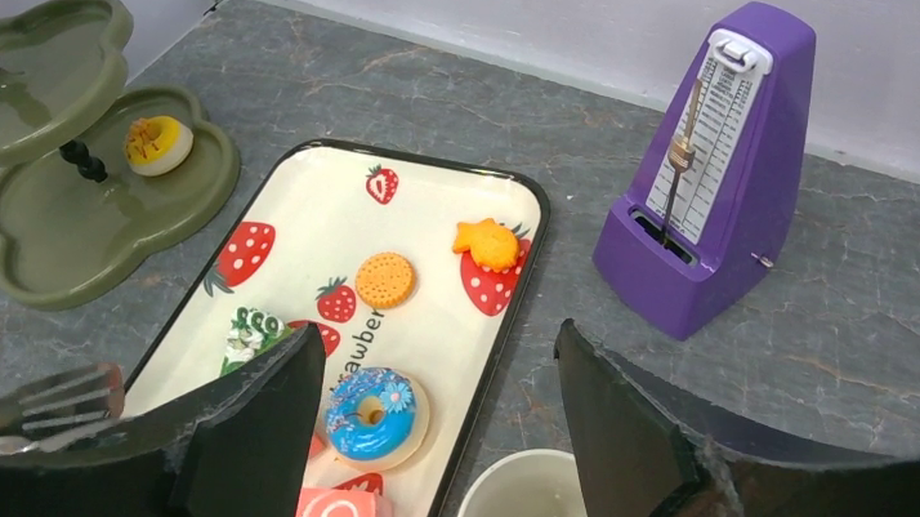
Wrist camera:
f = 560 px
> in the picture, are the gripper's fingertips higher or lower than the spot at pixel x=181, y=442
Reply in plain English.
The gripper's fingertips are higher in the picture.
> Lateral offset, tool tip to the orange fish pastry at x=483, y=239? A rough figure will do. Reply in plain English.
Seen from the wrist camera, the orange fish pastry at x=483, y=239 is offset from the fingertips by 3 centimetres to the right.
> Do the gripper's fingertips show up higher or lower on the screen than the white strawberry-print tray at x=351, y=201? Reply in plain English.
The gripper's fingertips are lower in the picture.
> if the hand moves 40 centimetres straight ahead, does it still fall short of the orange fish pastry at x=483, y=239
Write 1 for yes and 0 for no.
0
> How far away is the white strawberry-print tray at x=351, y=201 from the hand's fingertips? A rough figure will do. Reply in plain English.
From the end effector fingertips to the white strawberry-print tray at x=351, y=201 it is 37 centimetres.
